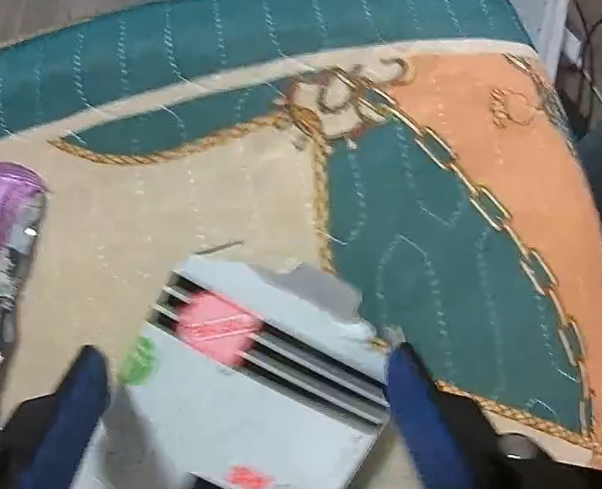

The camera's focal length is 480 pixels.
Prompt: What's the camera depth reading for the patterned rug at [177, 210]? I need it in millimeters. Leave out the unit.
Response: 162

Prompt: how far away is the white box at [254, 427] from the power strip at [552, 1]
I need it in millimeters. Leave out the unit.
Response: 476

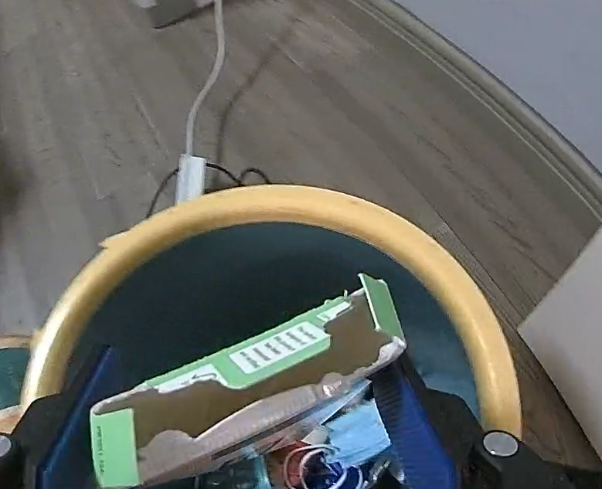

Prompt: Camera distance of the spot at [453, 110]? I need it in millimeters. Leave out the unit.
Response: 598

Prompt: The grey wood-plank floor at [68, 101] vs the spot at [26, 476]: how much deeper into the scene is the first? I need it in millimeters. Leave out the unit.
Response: 679

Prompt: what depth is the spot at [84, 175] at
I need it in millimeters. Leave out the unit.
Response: 651

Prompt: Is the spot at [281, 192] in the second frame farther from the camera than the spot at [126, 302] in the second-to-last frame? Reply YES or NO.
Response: YES.

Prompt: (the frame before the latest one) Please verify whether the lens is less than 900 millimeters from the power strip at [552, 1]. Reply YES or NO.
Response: YES.

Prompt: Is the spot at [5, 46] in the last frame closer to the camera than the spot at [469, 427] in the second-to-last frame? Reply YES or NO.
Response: NO.

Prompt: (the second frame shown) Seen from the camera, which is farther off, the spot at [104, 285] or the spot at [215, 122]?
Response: spot at [215, 122]

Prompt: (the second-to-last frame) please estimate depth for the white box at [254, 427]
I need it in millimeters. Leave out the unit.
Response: 115

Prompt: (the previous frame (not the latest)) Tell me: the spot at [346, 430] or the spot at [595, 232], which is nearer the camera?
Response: spot at [346, 430]

